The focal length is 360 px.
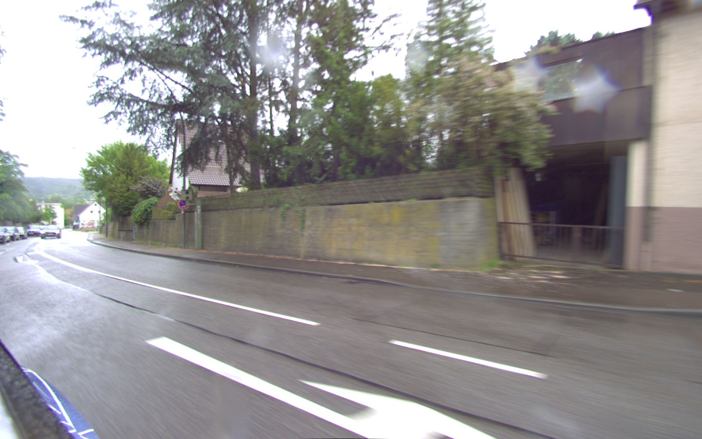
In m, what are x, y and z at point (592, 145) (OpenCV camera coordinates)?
(6.89, -1.96, 10.16)

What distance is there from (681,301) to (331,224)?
31.5 feet

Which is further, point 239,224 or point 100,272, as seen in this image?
point 239,224

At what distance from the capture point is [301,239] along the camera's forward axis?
14.1 m

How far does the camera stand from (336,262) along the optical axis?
41.2 feet

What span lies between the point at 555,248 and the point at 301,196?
9.26m

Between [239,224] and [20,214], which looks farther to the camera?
[20,214]

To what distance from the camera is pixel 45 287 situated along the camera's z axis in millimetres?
8852

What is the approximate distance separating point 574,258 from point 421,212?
178 inches

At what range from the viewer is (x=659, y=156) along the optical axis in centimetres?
854

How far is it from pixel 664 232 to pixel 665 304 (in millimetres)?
1625

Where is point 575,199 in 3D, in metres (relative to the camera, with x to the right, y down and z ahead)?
(9.43, -0.74, 14.94)

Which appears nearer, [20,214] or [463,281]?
[463,281]

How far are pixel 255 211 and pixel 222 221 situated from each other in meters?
2.82

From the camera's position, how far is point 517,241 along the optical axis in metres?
11.1

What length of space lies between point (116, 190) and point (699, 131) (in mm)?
36277

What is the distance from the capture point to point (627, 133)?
8813 millimetres

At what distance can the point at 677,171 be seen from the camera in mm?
8329

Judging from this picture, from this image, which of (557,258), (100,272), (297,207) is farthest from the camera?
(297,207)

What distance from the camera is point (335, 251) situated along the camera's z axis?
12957 mm

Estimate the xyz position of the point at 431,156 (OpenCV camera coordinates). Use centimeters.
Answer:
(263, -185, 1116)

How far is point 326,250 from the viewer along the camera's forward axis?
523 inches

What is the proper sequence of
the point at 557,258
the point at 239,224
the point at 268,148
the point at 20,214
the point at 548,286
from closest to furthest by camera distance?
the point at 548,286
the point at 557,258
the point at 268,148
the point at 239,224
the point at 20,214
